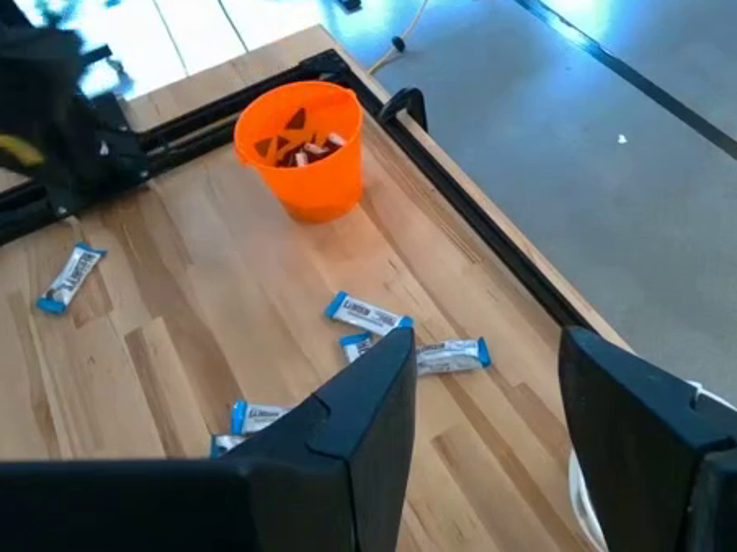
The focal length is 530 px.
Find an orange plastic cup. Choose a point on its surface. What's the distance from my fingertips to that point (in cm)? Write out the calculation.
Where the fingertips would meet: at (496, 348), depth ≈ 10.9 cm
Orange plastic cup: at (316, 190), depth ≈ 61.4 cm
Forward = object depth - fingertip depth = 61.4 - 10.9 = 50.5 cm
Right of the fingertips ≈ -16.0 cm
Down from the fingertips ≈ -9.7 cm
Straight-line distance = sqrt(forward^2 + right^2 + down^2) = sqrt(50.5^2 + (-16.0)^2 + (-9.7)^2) = 53.9 cm
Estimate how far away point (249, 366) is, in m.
0.569
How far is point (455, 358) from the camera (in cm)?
54.5
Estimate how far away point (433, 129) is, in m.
2.004
